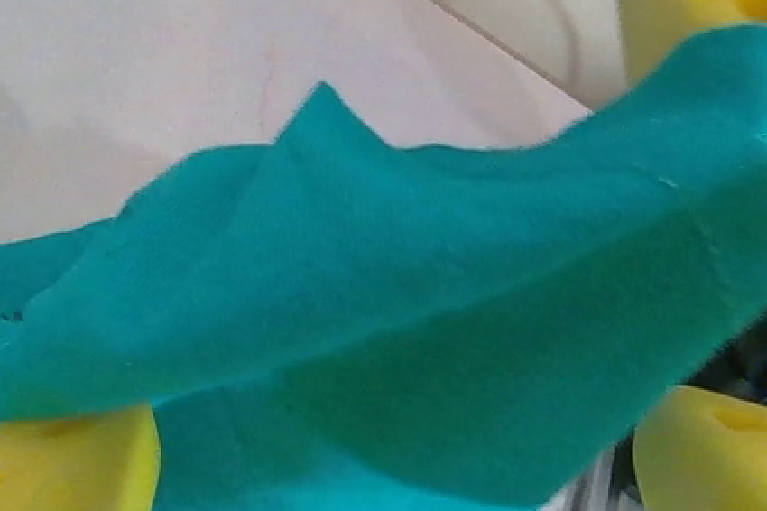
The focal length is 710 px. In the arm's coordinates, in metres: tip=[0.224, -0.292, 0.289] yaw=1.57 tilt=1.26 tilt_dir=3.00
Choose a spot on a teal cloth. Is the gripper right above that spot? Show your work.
Teal cloth: pixel (381, 342)
Going straight down, the gripper lands at: (397, 423)
Gap right in the image ≈ -0.012 m
Gap up in the image ≈ -0.003 m
Image right, in the arm's axes = (cos(yaw), sin(yaw)) = (cos(1.57), sin(1.57)) = (0.001, 1.000)
Image up, in the arm's axes = (-sin(yaw), cos(yaw)) = (-1.000, 0.001)
Move = gap right · image right + gap up · image up = -0.012 · (0.001, 1.000) + (-0.003) · (-1.000, 0.001) = (0.003, -0.012) m
Target = tip + move = (0.224, -0.292) + (0.003, -0.012) = (0.227, -0.304) m
Length of the move = √(0.003² + (-0.012)²) = 0.012 m
Lined up (within 0.02 m)? 0.012 < 0.02, so yes
